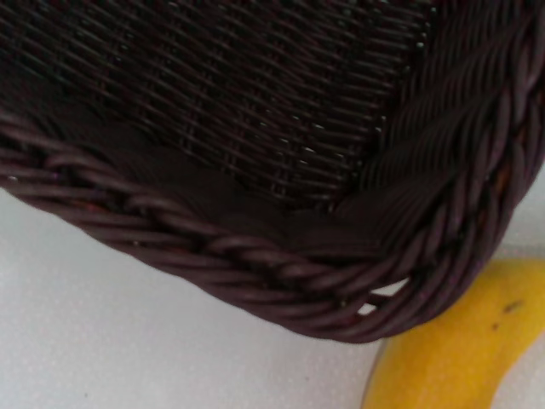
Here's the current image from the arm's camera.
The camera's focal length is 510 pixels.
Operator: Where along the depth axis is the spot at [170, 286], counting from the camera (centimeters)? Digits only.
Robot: 22.2
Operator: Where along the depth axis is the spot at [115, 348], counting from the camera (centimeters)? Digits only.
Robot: 21.9
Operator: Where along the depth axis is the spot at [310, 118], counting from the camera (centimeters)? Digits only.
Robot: 21.6
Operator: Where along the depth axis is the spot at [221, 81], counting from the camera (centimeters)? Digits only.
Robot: 21.8
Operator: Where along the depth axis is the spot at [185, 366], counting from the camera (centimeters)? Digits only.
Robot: 21.7
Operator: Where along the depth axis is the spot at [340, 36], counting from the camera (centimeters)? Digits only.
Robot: 22.1
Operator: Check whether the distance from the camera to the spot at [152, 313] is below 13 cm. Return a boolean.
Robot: false
